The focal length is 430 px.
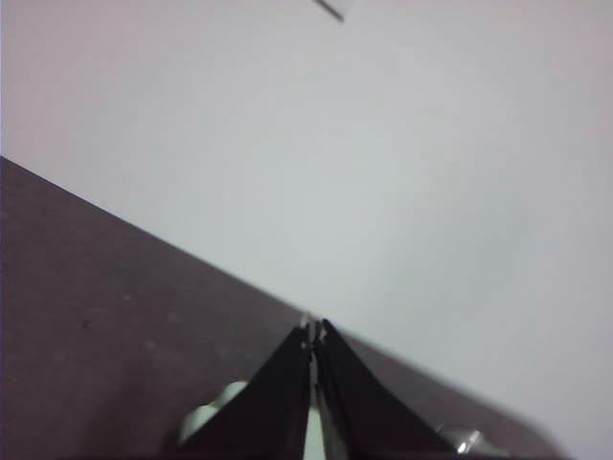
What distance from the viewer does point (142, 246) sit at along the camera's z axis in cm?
68.9

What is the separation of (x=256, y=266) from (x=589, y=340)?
0.78 metres

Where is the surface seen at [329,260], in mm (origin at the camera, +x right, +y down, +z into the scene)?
(28, 56, 816)

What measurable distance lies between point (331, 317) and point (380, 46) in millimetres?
504

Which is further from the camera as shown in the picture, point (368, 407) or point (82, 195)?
point (82, 195)

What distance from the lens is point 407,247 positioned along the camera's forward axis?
0.83 meters

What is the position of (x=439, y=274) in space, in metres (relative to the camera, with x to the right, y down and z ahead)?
(0.249, 0.087, 0.864)

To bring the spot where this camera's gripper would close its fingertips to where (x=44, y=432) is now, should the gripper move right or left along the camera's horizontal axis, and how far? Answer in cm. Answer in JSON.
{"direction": "left", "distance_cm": 22.5}

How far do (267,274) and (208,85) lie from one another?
34.4cm

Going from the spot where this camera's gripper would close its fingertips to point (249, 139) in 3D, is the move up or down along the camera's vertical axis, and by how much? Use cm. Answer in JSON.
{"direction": "up", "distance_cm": 17.6}

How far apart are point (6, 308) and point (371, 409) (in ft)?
1.59

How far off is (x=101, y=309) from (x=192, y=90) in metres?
0.35

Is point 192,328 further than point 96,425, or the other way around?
point 192,328

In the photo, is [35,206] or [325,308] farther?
[325,308]

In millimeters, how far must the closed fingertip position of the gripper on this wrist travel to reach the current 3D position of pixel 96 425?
363

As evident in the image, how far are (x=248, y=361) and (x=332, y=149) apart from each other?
0.37 meters

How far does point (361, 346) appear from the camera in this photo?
2.789ft

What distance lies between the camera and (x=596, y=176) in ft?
2.73

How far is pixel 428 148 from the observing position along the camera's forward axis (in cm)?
76.3

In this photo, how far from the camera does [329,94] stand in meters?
0.70

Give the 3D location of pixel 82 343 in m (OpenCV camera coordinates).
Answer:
(-0.246, 0.120, 0.466)

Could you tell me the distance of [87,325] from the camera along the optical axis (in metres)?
0.49

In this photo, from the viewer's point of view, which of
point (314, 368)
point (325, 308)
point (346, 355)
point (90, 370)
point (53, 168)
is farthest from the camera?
point (325, 308)

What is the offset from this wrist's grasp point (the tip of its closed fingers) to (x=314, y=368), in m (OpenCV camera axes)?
(0.001, 0.074, 0.185)

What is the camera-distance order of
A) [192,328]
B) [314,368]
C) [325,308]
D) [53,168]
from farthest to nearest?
[325,308] > [53,168] > [192,328] > [314,368]

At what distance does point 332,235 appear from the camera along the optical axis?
0.80 m

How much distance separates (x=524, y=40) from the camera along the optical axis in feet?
2.37
